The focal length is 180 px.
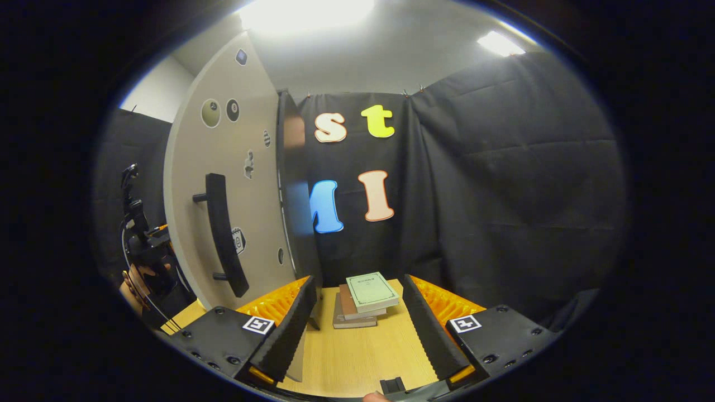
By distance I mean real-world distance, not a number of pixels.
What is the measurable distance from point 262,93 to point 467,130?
87.1 cm

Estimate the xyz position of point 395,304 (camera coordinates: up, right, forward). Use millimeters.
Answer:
(-398, 131, 533)

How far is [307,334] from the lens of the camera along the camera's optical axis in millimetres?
455

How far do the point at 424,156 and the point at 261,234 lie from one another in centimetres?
95.6

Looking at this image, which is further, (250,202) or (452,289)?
(452,289)

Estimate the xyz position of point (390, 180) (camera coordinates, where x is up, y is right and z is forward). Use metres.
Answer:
(0.160, 0.183, 1.001)

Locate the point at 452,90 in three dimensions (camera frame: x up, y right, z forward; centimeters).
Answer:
(73.8, 53.3, 70.3)

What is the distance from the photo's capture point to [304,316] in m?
0.098

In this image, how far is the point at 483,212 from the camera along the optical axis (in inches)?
26.02

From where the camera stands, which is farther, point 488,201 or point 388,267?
point 388,267

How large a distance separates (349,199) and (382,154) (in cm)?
36.2

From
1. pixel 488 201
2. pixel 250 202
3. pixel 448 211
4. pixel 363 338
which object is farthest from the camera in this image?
pixel 448 211

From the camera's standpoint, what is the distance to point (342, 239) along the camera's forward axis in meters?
0.933

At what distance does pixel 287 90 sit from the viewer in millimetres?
417

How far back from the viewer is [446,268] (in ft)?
2.731

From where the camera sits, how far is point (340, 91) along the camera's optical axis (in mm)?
1028

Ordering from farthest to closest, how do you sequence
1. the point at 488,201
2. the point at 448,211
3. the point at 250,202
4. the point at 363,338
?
the point at 448,211, the point at 488,201, the point at 363,338, the point at 250,202

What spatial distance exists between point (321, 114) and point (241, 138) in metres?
0.882

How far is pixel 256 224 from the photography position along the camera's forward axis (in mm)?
292

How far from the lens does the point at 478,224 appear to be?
0.684m

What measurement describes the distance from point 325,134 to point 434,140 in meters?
0.633

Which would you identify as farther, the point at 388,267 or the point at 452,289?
the point at 388,267

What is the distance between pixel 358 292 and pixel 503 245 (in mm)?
653
